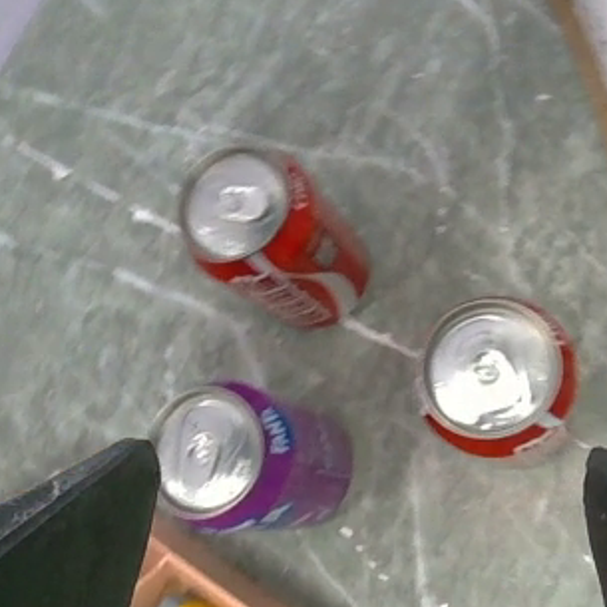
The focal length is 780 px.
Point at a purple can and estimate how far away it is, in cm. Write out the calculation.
Pixel: (251, 462)
Opposite edges: (248, 384), (258, 527)
Apparent span = √((258 - 248)² + (527 - 384)²) = 143 px
Actual span ≈ 6.1 cm
Depth = focal length × actual span / apparent span = 780 × 6.1 / 143 = 33.3 cm
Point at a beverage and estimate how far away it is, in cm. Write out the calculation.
Pixel: (265, 233)
Opposite edges: (229, 283), (317, 194)
Apparent span = √((317 - 229)² + (283 - 194)²) = 125 px
Actual span ≈ 5.6 cm
Depth = focal length × actual span / apparent span = 780 × 5.6 / 125 = 34.9 cm
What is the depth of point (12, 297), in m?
0.503
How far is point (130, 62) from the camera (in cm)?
51.4
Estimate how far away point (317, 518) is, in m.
0.399
